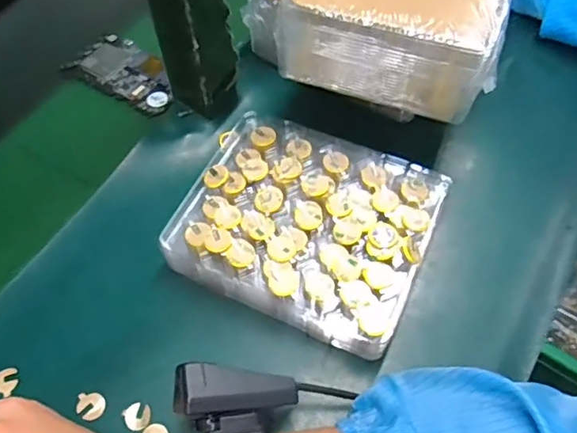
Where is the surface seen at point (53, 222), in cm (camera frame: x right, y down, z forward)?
(-20.1, 0.5, 45.8)

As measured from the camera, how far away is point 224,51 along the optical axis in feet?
1.48

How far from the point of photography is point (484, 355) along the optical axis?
0.38 m

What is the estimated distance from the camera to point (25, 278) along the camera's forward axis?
0.39 m

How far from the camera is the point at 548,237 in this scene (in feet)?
1.44

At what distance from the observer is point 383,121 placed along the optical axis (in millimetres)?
508

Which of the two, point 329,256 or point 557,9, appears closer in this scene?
point 329,256

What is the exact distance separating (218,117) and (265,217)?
14.4 cm

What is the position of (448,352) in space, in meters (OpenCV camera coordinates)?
(0.111, 0.095, 0.383)

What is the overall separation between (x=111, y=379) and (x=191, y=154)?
0.20 meters

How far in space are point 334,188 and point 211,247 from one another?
0.10 metres

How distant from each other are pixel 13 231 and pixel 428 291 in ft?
1.11

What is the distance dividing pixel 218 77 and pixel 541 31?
12.71 inches

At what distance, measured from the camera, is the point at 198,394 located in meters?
0.30

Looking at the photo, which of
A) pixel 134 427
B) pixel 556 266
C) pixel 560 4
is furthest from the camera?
pixel 560 4

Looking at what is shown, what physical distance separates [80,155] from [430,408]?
0.36m

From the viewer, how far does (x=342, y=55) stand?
39.2cm

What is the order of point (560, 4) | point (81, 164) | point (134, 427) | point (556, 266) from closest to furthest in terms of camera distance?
point (134, 427)
point (556, 266)
point (81, 164)
point (560, 4)

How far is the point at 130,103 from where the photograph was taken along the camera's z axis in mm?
529

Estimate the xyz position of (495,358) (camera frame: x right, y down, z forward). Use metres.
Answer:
(0.142, 0.097, 0.380)

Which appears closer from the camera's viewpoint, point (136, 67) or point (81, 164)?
point (81, 164)

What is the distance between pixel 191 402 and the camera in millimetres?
296
